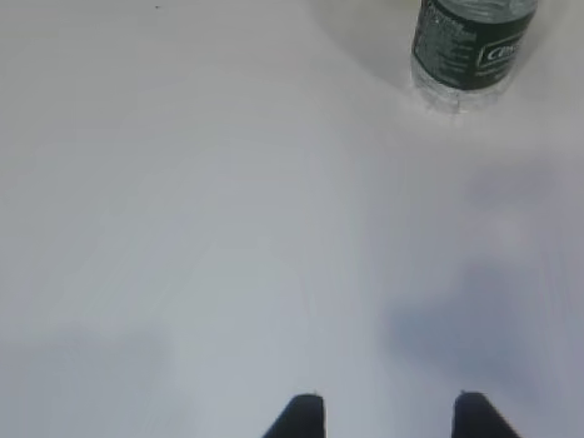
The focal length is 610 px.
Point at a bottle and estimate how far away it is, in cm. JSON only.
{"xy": [468, 36], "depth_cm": 30.6}
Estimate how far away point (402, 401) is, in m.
0.323
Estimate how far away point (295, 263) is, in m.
0.342
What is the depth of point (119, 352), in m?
0.322
